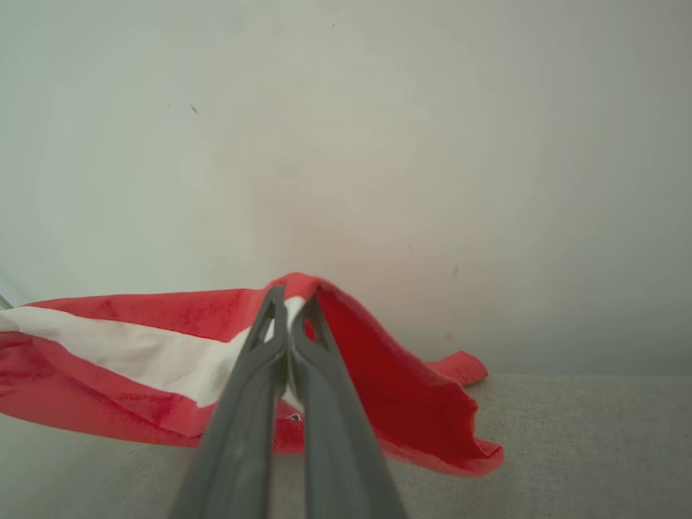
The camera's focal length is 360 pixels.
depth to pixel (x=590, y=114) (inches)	10.0
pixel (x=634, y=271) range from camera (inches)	11.7
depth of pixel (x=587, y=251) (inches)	11.9
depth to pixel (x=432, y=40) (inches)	10.2
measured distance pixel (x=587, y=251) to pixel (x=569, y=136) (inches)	3.7
